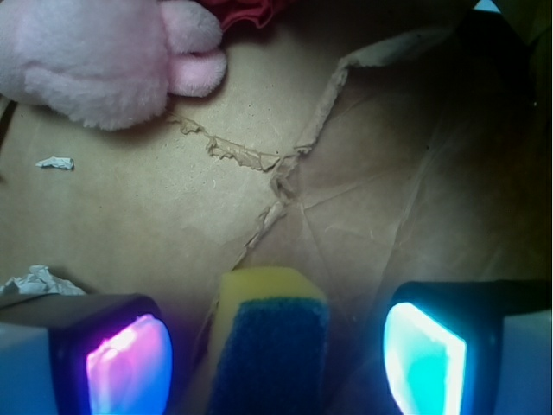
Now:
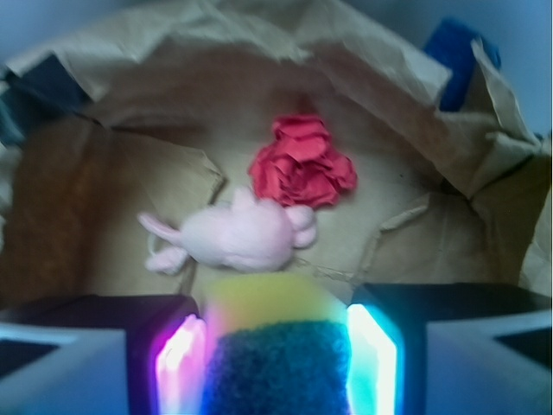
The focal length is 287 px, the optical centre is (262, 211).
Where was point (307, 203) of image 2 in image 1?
[209, 8]
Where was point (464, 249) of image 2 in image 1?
[470, 148]
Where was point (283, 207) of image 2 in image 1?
out of view
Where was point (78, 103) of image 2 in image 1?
out of view
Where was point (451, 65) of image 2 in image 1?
out of view
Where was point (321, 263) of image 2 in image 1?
[227, 135]
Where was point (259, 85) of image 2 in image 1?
out of view
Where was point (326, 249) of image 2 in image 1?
[238, 112]
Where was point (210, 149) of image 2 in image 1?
out of view
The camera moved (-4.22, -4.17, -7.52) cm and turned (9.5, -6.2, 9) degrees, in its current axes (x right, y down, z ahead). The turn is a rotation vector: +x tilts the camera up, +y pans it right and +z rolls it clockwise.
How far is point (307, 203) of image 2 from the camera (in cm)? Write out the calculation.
Match in image 1: (209, 8)
Lens distortion: too large to triangulate
Estimated depth ≈ 17.1 cm
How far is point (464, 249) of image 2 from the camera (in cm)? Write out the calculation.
Match in image 1: (470, 148)
Lens distortion: too large to triangulate
Estimated depth ≈ 16.7 cm
